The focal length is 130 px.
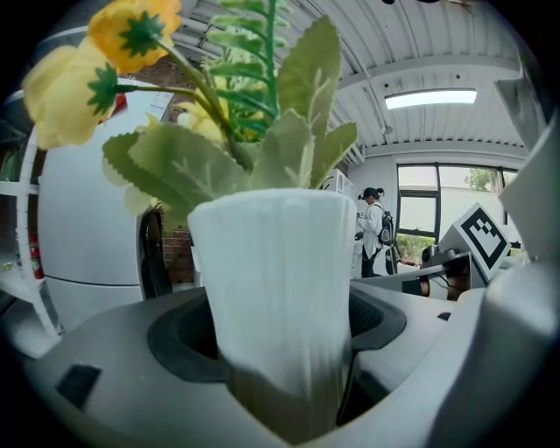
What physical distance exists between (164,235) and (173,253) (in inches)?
6.60

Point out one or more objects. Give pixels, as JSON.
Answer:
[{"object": "white pot", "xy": [270, 290]}]

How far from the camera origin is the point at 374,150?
2457mm

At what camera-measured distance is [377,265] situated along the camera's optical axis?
2424mm

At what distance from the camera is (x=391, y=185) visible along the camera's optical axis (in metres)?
2.302

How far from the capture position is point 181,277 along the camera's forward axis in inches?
37.82

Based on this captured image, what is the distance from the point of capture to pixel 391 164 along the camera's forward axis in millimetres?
2288

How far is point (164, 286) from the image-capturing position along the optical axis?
0.624m

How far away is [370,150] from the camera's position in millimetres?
2520

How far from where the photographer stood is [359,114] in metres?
1.724

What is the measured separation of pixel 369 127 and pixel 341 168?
1088 millimetres

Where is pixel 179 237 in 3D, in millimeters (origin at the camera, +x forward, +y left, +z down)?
(945, 845, 127)

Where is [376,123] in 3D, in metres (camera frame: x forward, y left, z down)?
(1.809, -1.798, -1.856)
